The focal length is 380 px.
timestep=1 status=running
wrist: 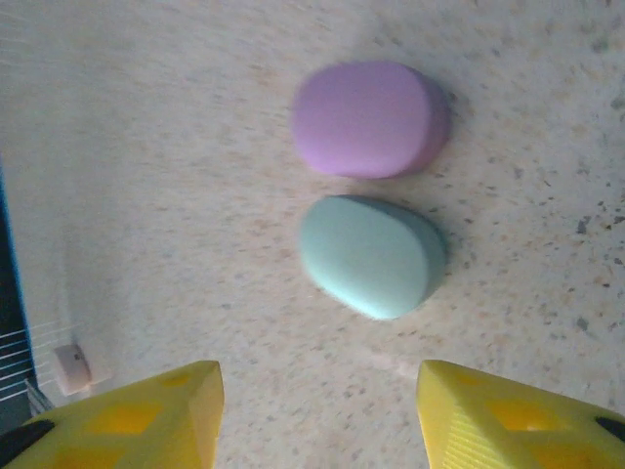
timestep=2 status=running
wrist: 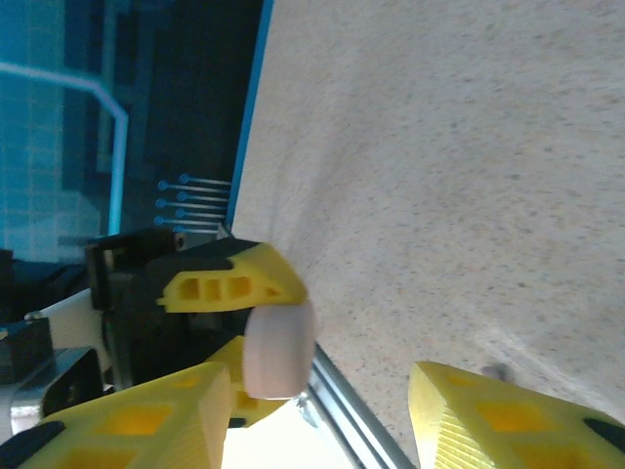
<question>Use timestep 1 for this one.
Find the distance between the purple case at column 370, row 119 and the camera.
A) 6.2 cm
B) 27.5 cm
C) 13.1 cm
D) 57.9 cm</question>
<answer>C</answer>
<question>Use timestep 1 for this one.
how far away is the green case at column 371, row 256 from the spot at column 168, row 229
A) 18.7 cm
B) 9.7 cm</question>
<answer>A</answer>
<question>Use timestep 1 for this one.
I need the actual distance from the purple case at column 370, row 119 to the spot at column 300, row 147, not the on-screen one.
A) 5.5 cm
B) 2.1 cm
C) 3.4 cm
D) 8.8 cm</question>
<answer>C</answer>
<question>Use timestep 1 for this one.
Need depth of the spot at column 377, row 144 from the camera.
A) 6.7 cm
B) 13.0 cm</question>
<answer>B</answer>
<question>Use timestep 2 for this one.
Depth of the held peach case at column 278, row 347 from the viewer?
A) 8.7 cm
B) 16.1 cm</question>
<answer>B</answer>
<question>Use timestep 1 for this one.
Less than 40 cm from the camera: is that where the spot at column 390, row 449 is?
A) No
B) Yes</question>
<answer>B</answer>
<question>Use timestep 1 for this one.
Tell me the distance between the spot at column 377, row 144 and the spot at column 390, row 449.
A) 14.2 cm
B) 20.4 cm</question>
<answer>A</answer>
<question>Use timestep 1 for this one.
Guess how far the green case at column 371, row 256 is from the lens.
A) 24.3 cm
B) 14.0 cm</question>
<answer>B</answer>
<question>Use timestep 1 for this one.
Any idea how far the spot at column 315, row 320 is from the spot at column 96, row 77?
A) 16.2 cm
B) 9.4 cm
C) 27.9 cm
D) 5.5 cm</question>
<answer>C</answer>
